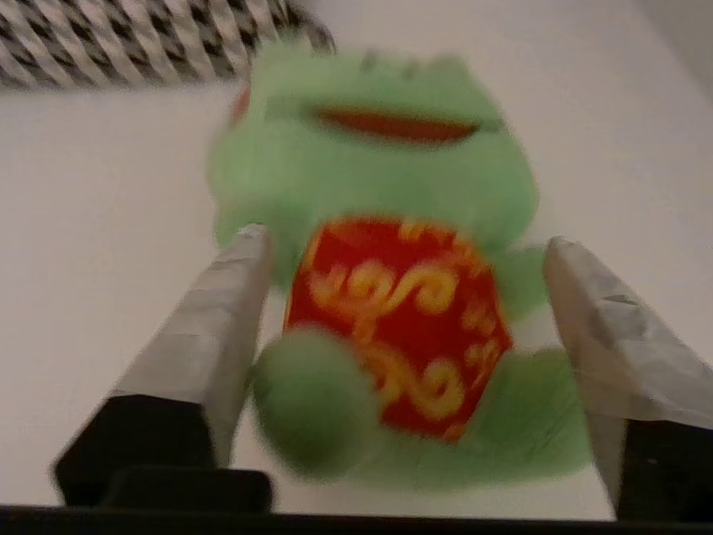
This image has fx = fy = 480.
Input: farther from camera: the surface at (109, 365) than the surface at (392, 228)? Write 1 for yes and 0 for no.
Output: 1
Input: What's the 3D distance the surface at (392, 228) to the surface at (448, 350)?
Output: 1.6 inches
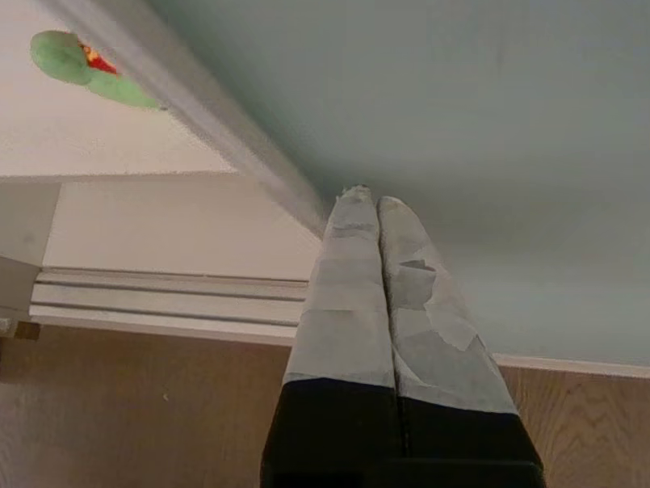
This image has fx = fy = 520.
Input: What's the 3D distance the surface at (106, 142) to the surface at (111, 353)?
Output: 27.4 inches
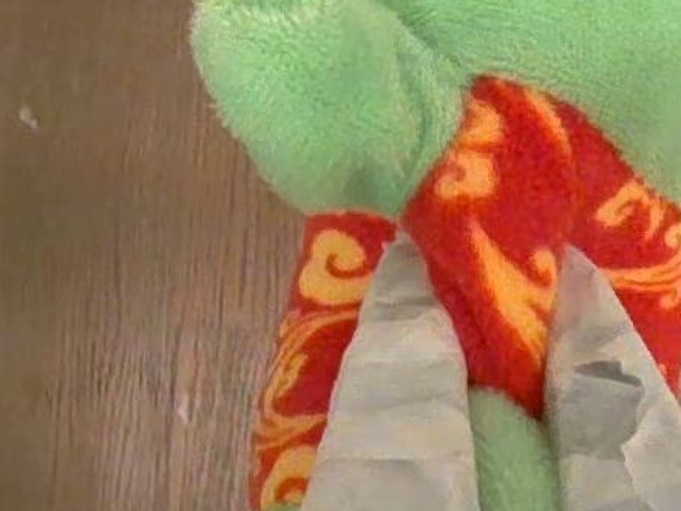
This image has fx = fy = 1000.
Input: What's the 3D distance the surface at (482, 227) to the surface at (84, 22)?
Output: 21.1 inches
